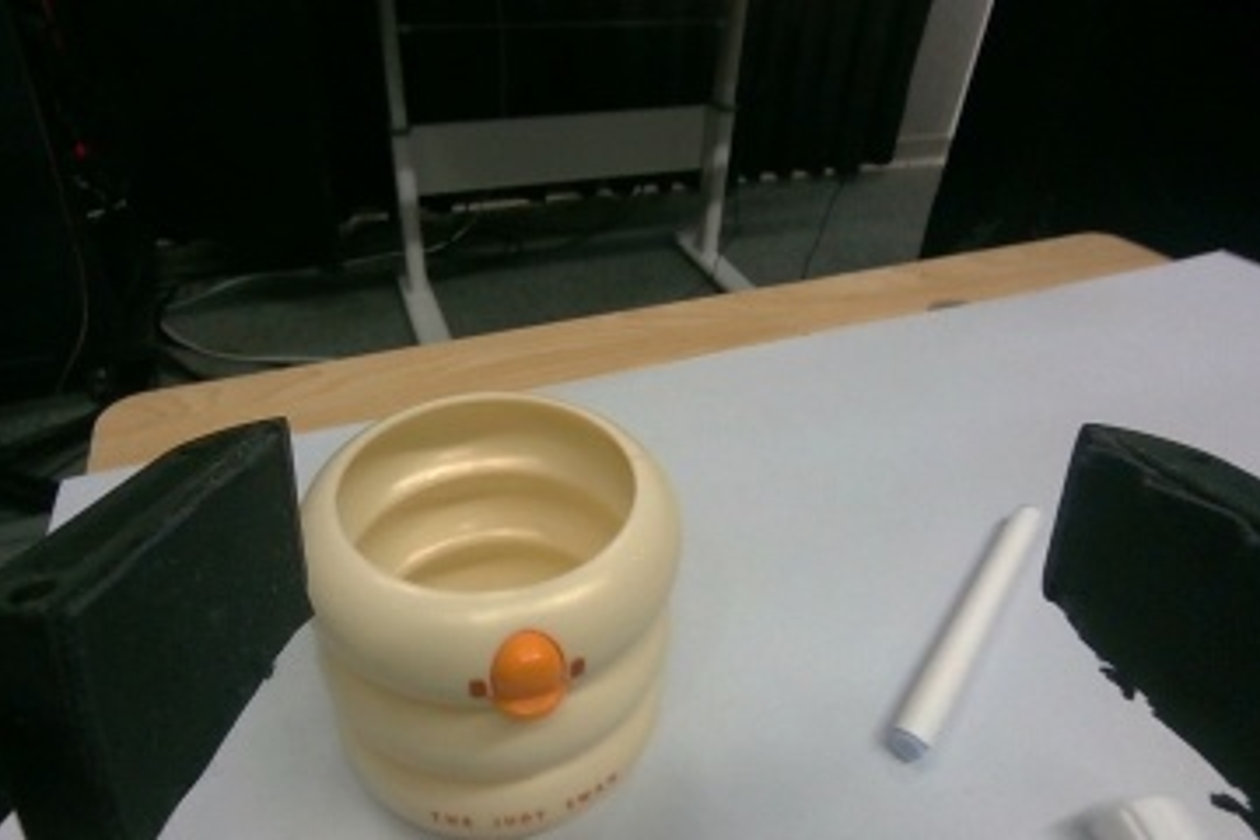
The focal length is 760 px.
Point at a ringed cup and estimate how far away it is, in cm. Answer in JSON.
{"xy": [488, 603], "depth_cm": 17.1}
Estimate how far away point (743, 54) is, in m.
2.105
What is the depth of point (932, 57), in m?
2.426
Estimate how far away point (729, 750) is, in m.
0.247
